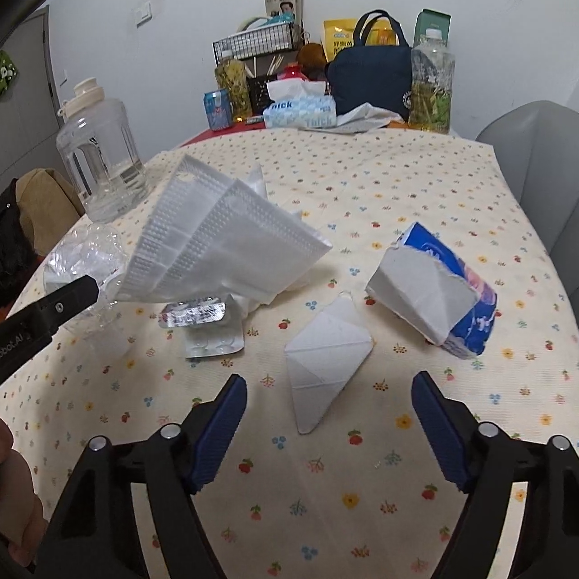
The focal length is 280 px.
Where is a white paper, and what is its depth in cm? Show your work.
Location: (334, 344)
Edge pixels: (291, 340), (348, 381)
Apparent span = √((348 - 291)² + (381 - 340)²) = 70 px
True span ≈ 3.7 cm
Depth = focal length × true span / apparent span = 280 × 3.7 / 70 = 14.8 cm
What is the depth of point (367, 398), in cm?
13.6
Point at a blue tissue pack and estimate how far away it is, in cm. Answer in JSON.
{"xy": [467, 339], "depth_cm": 13.3}
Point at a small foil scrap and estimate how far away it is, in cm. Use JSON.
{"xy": [199, 311], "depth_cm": 13.5}
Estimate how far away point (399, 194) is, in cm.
27.1
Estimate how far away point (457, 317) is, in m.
0.115
